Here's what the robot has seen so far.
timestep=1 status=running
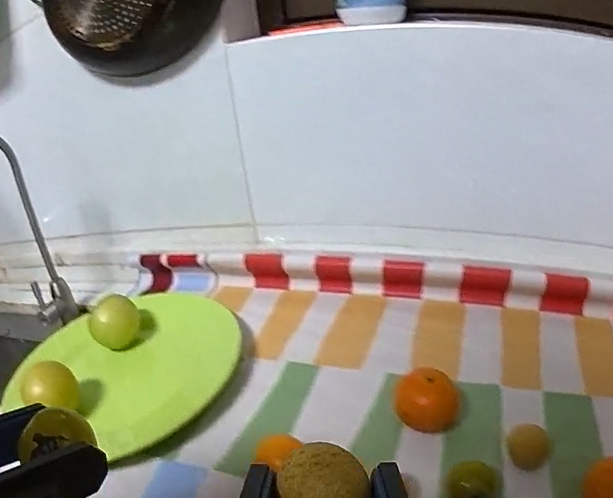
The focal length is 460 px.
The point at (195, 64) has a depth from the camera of 412 mm.
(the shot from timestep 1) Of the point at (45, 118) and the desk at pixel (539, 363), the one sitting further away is the point at (45, 118).
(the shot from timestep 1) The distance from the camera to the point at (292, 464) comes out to 106 mm.
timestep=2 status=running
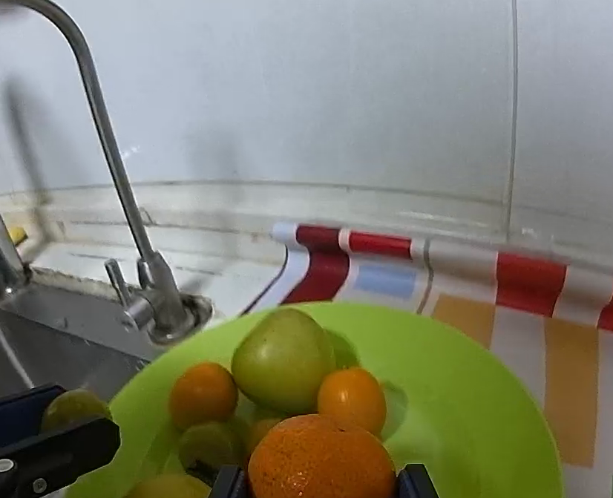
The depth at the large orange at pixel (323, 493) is 97 mm.
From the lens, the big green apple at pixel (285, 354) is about 199 mm away.
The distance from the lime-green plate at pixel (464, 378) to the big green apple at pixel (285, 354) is 88 mm.
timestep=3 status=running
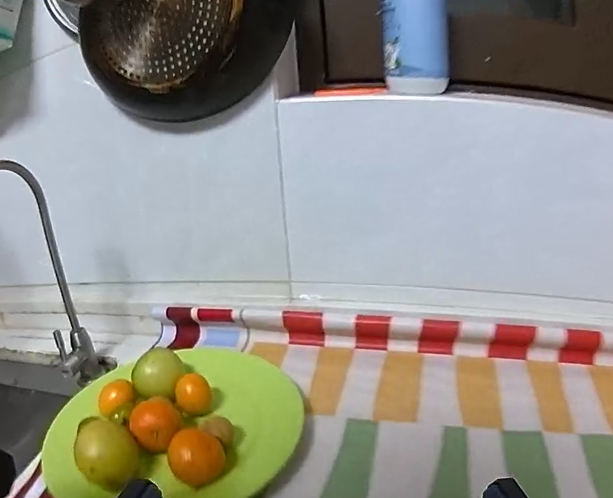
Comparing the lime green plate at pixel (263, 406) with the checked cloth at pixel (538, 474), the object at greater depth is the lime green plate.
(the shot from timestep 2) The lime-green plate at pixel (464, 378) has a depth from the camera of 206 mm.
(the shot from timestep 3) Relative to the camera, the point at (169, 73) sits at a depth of 390 mm.
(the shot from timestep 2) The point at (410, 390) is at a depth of 214 mm.
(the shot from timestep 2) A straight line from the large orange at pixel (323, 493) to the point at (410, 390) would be 127 mm long.
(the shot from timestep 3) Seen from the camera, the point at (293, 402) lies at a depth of 347 mm.
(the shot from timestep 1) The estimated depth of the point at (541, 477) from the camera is 218 mm.
